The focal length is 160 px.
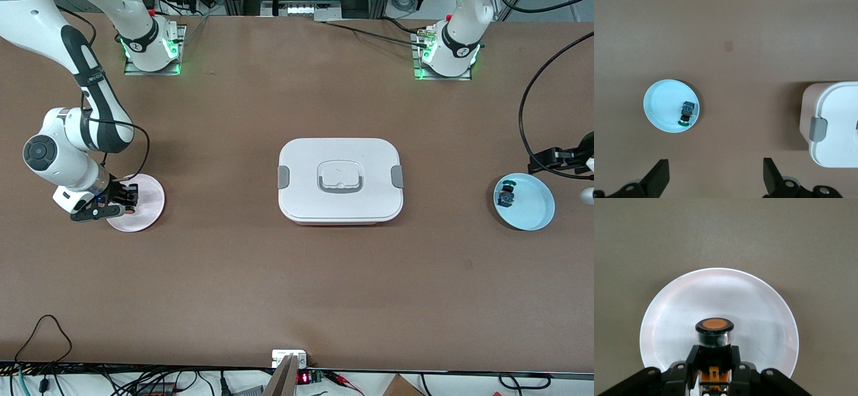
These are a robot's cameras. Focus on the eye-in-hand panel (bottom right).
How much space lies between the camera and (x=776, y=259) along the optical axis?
186 mm

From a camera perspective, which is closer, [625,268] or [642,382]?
[642,382]

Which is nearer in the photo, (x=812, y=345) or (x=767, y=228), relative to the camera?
(x=767, y=228)

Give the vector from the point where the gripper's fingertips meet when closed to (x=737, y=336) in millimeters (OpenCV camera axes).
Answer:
(24, -12, 36)

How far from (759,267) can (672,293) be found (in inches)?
4.15

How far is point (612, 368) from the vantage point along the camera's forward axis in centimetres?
21.7

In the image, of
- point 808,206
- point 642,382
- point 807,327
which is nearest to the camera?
point 642,382

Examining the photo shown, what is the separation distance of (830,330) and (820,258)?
90 millimetres

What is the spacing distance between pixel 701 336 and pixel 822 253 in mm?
164

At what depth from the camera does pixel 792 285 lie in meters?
0.191

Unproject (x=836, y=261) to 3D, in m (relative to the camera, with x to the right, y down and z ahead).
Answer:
(0.127, -0.042, 0.184)

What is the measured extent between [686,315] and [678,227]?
0.341ft

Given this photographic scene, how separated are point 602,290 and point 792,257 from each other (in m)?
0.237

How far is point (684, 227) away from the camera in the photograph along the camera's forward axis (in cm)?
18.4

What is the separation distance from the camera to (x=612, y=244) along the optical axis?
7.47 inches

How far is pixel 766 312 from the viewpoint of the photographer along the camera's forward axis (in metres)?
0.189

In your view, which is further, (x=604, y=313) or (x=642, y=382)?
(x=604, y=313)

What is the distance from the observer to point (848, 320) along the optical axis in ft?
0.641

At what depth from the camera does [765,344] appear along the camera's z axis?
200 mm

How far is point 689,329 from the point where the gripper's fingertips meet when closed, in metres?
0.054

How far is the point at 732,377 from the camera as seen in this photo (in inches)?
4.39

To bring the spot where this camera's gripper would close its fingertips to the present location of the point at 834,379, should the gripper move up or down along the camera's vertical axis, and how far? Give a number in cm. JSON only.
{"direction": "down", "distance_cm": 4.8}

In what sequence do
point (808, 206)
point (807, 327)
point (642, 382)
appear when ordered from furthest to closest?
point (807, 327)
point (808, 206)
point (642, 382)

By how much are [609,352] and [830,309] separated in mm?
293

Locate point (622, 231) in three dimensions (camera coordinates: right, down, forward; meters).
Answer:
(-0.123, -0.078, 0.187)

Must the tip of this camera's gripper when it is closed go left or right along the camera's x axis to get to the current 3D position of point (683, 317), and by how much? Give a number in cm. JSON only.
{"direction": "left", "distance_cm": 4.2}

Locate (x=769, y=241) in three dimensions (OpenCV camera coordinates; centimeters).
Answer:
(4.9, -6.5, 18.3)
